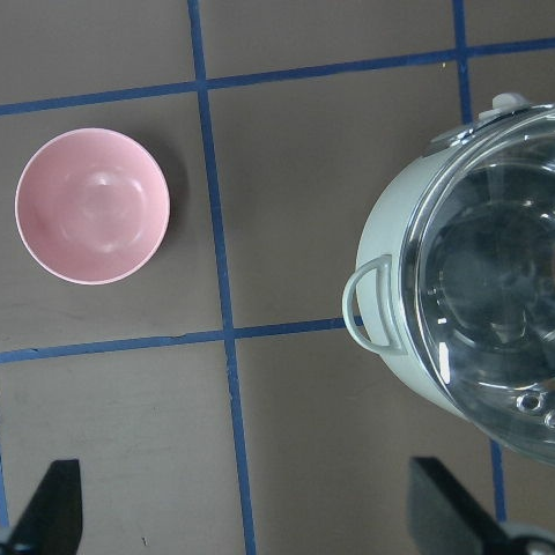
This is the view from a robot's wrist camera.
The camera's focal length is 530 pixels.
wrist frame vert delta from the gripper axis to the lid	up 1.0 inches
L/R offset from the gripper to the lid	right 8.9 inches
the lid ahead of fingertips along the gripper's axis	11.5 inches
